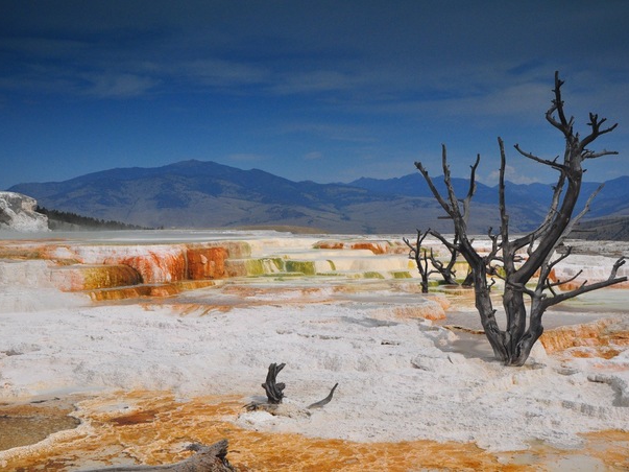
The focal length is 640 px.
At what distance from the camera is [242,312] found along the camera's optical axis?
9.74m

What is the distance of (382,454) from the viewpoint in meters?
4.51

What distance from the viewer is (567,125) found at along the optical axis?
5700mm

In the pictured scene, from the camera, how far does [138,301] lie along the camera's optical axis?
38.0 ft

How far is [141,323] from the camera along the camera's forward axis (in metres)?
9.24

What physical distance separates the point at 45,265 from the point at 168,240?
7544mm

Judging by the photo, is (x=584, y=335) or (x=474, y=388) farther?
(x=584, y=335)

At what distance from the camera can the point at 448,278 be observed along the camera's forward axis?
1502 centimetres

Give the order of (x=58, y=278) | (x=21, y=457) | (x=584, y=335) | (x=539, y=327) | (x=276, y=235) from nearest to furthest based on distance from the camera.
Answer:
(x=21, y=457) → (x=539, y=327) → (x=584, y=335) → (x=58, y=278) → (x=276, y=235)

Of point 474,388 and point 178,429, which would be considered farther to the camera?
point 474,388

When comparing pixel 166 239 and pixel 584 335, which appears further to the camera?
pixel 166 239

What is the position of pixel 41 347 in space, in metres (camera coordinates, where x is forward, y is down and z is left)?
(7.64, 1.32, 3.25)

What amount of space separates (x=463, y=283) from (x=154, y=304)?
23.3ft

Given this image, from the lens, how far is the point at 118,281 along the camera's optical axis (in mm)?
13222

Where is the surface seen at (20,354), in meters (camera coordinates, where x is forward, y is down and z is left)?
(7.36, 1.36, 3.37)

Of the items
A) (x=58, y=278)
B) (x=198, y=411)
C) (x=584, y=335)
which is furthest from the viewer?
(x=58, y=278)

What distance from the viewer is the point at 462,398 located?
18.8 feet

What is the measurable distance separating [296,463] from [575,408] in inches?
99.7

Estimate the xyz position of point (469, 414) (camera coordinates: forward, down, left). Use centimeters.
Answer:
(526, 145, -127)

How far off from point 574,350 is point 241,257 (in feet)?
35.3

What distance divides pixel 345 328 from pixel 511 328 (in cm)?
271

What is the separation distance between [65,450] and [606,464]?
372 cm

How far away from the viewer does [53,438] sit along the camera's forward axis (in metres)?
4.78
